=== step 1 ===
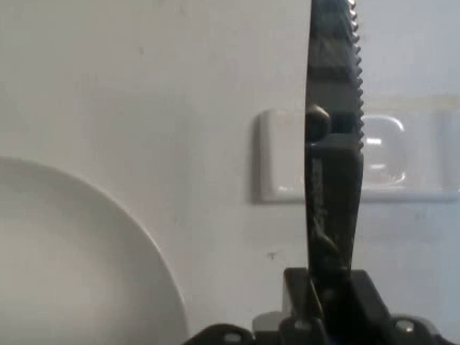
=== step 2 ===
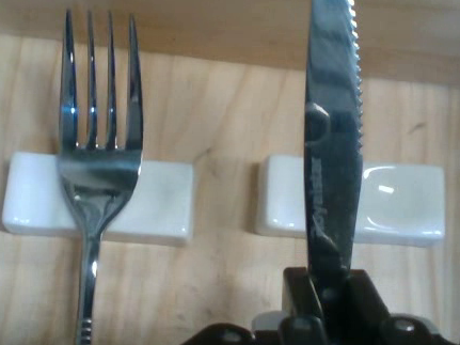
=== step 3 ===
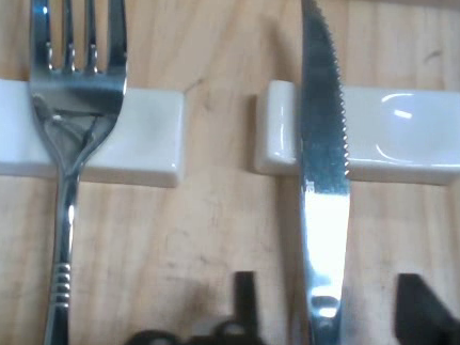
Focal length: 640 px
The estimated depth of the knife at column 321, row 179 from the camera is 227 millimetres.
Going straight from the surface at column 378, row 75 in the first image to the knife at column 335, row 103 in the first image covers 175 millimetres.
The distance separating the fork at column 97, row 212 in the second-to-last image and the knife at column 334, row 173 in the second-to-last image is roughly 113 millimetres.
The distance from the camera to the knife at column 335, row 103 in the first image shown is 162 millimetres.
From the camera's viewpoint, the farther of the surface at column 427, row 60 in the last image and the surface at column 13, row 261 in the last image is the surface at column 427, row 60 in the last image.
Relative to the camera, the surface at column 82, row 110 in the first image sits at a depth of 309 millimetres.
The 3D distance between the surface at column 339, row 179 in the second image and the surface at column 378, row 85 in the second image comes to 136 millimetres.
